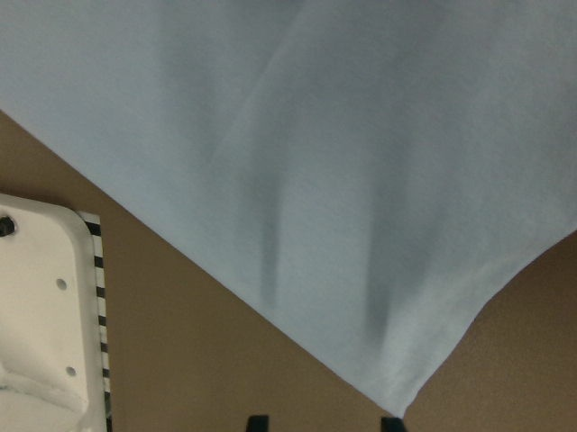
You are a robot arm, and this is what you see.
> Give an estimate of the distance between point [343, 76] and point [279, 321]. Give it in centimetres. Tell me briefly.
roughly 12.0 cm
> How far does point [360, 46] lie from the point of view of this shot in centimetres? Tell me briefly.
Roughly 16.0 cm.
> At what distance from the camera does point [540, 395] appear in centimetres? Tell me briefly.
Point [540, 395] sits about 18.8 cm away.
> Compared with point [238, 361], is point [539, 167] farther from the camera? Yes or no?
No.
> If I drew a straight line from point [63, 17] to point [360, 46], how long would it be in centimetres? Tell me briefly.
I get 13.4 cm.
> What's the distance from my viewpoint to point [63, 17] in centimetres? Tell me briefly.
I'd say 18.7 cm.
> How far is it from point [540, 395] over to point [238, 361] in centimetres? Tell me briefly.
It's about 14.6 cm.
